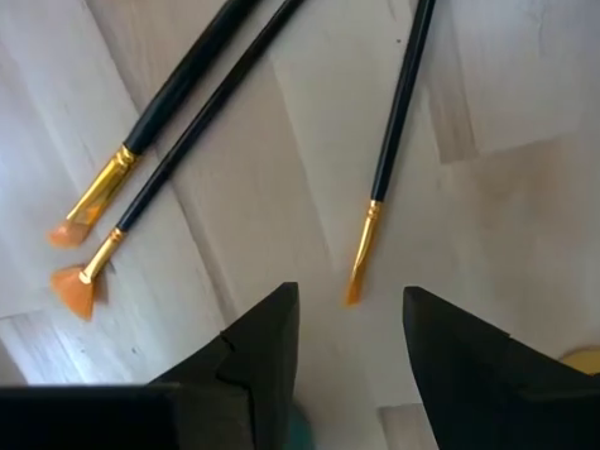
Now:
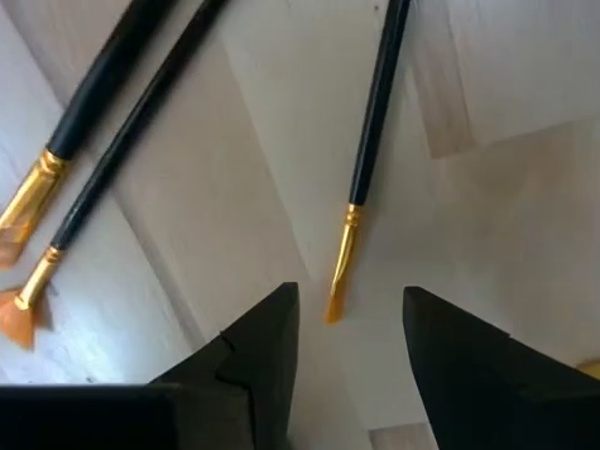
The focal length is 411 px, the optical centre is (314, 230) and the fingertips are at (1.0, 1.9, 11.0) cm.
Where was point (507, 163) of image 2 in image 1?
[505, 170]
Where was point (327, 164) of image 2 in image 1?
[353, 166]
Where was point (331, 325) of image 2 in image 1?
[350, 306]
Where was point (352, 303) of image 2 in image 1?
[369, 287]
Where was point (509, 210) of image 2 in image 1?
[506, 211]
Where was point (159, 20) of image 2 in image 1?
[222, 48]
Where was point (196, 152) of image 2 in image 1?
[244, 154]
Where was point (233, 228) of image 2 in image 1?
[269, 219]
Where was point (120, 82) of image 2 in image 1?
[187, 95]
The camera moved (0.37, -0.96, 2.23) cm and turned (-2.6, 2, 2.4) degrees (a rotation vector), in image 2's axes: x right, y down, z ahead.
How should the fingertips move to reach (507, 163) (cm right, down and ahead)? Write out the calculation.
In image 1: (505, 170)
Lens distortion: small
Without the rotation = (505, 170) rotated by (2.6, -2, -2.4) degrees = (486, 144)
Parallax in x = 486 - 507 = -21 px
Pixels from centre = 486 - 314 = 172 px
Depth = (focal length * move right - pixels from centre * move ahead) / parallax = (411 * 0.37 - 172 * 2.23) / (-21) = (152.07 - 383.56) / (-21) = -231.49 / (-21) = 11.0 cm
Right of the camera = (x - centre x) * depth / focal length = (507 - 314) * 11.0 / 411 = 5.2 cm
Down from the camera = (y - centre y) * depth / focal length = (163 - 230) * 11.0 / 411 = -1.8 cm
Offset = (right, down, depth) - fingertips = (5.2, -1.8, 11.0) - (1.0, 1.9, 11.0) = (4.2, -3.7, 0.0) cm
Would closing now pinch that exact spot? no
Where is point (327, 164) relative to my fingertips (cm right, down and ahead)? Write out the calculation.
In image 1: (353, 166)
Lens distortion: small
Without the rotation = (353, 166) rotated by (2.6, -2, -2.4) degrees = (336, 146)
Parallax in y = 146 - 164 = -18 px
Pixels from centre = 146 - 230 = -84 px
Depth = (focal length * move down - pixels from centre * move ahead) / parallax = (411 * (-0.96) - (-84) * 2.23) / (-18) = (-394.56 - (-187.32)) / (-18) = -207.24 / (-18) = 11.5 cm
Right of the camera = (x - centre x) * depth / focal length = (327 - 314) * 11.5 / 411 = 0.4 cm
Down from the camera = (y - centre y) * depth / focal length = (164 - 230) * 11.5 / 411 = -1.8 cm
Offset = (right, down, depth) - fingertips = (0.4, -1.8, 11.5) - (1.0, 1.9, 11.0) = (-0.6, -3.7, 0.5) cm
Would closing now pinch that exact spot? no
